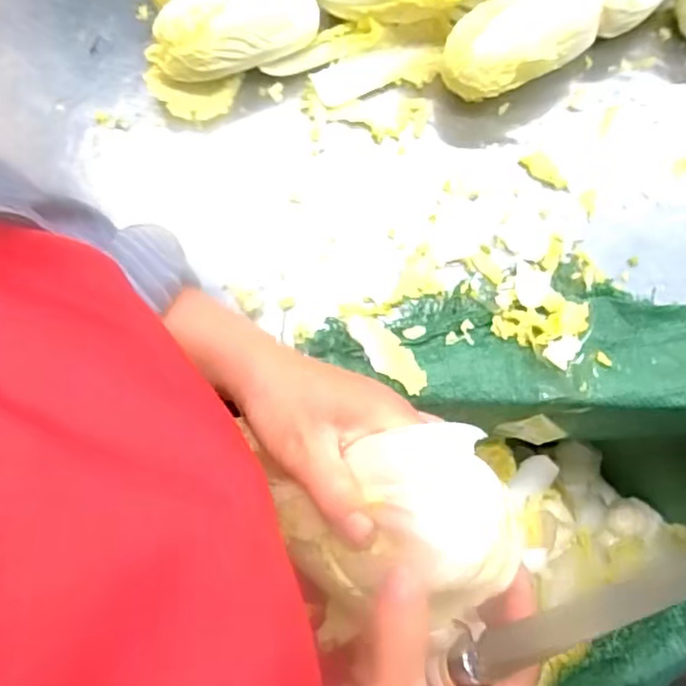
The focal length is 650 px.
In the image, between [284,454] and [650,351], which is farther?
[650,351]

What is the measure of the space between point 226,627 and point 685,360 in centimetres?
39.6

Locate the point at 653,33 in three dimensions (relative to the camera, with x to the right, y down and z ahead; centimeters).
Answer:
(28.2, -28.0, 57.3)

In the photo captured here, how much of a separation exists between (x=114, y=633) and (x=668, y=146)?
0.553 meters

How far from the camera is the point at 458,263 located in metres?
0.494

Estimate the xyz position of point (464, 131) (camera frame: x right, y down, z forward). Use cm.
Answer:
(10.3, -17.8, 54.0)

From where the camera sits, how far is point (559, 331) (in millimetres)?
449

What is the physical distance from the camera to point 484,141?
539 mm

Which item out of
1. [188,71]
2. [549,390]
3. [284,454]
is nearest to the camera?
[284,454]

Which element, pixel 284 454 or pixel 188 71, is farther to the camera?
pixel 188 71

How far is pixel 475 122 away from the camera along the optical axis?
542 mm

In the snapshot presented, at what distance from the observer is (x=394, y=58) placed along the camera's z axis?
55.0 centimetres

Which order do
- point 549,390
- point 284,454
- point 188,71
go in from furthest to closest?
1. point 188,71
2. point 549,390
3. point 284,454

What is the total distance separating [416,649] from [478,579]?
41 mm

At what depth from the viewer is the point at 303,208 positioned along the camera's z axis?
1.708 feet

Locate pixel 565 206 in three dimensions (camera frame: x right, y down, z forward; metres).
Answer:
(0.180, -0.111, 0.515)

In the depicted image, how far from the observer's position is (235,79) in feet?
1.756

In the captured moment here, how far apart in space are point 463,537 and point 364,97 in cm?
40.0

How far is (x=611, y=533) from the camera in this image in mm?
706

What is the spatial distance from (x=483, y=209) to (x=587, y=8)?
0.178 meters

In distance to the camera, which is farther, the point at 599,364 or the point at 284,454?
the point at 599,364

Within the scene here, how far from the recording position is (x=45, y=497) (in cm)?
15.7

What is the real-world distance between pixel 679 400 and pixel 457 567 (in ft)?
0.858
